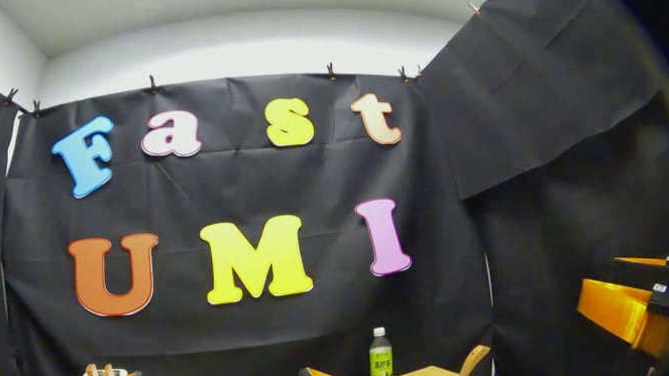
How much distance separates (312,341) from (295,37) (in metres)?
1.958

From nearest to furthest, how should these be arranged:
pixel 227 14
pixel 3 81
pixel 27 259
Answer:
pixel 27 259 < pixel 3 81 < pixel 227 14

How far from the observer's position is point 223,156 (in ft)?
3.447

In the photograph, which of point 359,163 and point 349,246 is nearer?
point 349,246

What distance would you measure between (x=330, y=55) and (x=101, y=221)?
1627 mm

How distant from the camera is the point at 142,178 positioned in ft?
3.072

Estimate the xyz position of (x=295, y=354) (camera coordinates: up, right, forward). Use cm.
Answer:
(-56.3, -8.9, 84.9)

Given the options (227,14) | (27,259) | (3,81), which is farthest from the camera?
(227,14)

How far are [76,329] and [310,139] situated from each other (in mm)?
1088

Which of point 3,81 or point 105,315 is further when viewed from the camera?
point 3,81

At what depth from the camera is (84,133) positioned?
3.025ft

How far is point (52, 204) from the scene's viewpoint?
786 millimetres

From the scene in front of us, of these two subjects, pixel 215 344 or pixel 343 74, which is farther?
pixel 343 74

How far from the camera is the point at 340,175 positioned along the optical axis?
3.666ft

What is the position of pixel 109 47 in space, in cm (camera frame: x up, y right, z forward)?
(120.5, -140.1, 164.1)

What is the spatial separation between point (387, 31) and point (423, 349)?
2113mm

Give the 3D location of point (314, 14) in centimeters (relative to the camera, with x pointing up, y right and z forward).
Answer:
(139.6, -2.1, 199.2)

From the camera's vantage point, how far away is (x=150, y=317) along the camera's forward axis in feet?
2.489

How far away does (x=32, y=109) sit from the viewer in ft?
2.931

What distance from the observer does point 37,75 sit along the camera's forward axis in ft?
4.511

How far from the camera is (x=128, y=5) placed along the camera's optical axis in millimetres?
1589

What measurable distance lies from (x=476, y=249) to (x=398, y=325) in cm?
39.6

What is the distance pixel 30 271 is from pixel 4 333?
10.46 inches
